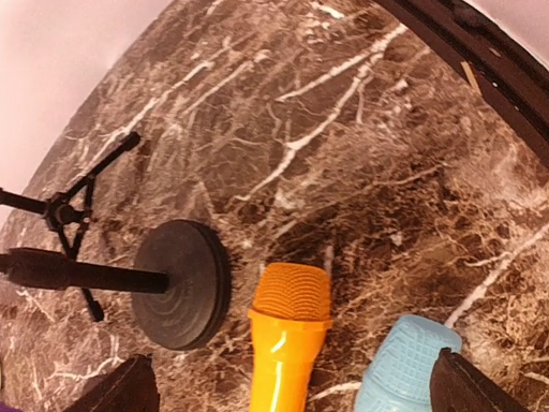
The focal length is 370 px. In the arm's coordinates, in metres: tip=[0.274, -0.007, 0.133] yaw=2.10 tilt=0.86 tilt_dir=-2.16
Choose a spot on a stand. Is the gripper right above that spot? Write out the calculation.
Stand: at (180, 281)
Where the gripper would land: (381, 342)
Gap right in the picture ≈ -0.156 m
Gap up in the picture ≈ 0.037 m
Picture right, in the arm's axes = (cos(yaw), sin(yaw)) = (cos(2.10), sin(2.10)) = (-0.505, 0.863)
Picture up, in the arm's axes = (-sin(yaw), cos(yaw)) = (-0.863, -0.505)
Move = gap right × picture right + gap up × picture up = -0.156 × (-0.505, 0.863) + 0.037 × (-0.863, -0.505) = (0.047, -0.153) m
Goal = tip + move = (0.274, -0.007) + (0.047, -0.153) = (0.321, -0.160) m
Distance to move = √(0.047² + (-0.153)²) = 0.160 m
Lined up (within 0.02 m)? 0.160 ≥ 0.02, so no
